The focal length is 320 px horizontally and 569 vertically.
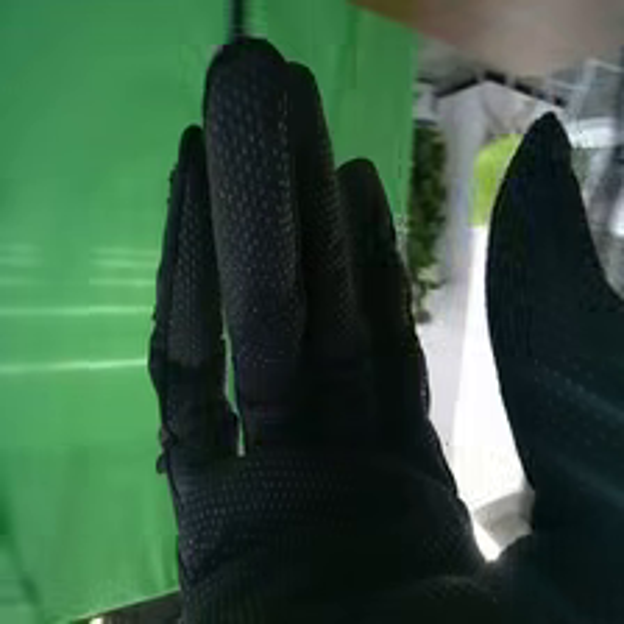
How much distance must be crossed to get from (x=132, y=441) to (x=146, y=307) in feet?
0.936

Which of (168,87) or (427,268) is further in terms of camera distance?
(427,268)

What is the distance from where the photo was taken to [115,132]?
40.00 inches

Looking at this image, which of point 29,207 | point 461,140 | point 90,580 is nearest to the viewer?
point 29,207

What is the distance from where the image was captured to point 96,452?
1103 mm

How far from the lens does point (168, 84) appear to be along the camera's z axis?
1.048 metres

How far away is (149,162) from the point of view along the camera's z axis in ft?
3.481

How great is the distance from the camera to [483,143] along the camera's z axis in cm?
278.1

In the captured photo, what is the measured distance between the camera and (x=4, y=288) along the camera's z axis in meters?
0.947

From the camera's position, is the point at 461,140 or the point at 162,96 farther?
the point at 461,140

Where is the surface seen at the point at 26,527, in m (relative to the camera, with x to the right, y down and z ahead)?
(-0.966, 0.410, 1.046)

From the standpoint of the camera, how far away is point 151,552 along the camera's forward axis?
1214mm

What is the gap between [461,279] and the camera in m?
3.014

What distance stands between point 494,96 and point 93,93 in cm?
291.4

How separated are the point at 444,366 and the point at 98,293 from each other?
3.004 metres

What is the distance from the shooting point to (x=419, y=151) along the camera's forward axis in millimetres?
2951

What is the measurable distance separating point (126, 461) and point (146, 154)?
624 millimetres

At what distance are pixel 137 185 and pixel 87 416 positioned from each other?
483 mm

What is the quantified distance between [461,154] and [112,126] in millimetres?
2841

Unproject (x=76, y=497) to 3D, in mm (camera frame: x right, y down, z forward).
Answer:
(-841, 371, 1099)

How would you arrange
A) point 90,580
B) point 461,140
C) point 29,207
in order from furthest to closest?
point 461,140, point 90,580, point 29,207

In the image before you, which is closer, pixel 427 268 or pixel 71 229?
pixel 71 229

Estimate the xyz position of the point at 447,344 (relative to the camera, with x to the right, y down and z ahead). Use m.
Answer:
(1.331, 0.192, 3.168)
